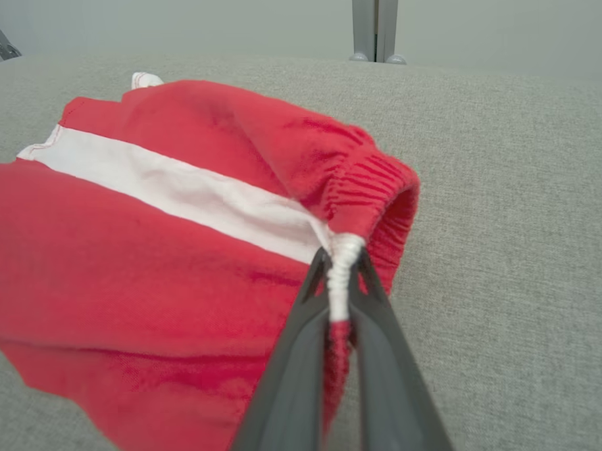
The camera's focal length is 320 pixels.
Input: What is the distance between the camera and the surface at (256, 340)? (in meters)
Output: 0.139 meters
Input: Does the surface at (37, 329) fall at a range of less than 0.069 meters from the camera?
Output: nope
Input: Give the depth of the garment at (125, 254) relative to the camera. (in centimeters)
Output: 17.3 centimeters
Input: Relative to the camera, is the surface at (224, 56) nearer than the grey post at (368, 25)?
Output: yep
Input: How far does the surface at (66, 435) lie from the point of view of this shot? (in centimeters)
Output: 14.5 centimeters
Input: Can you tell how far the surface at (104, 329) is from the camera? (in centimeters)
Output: 15.9 centimeters
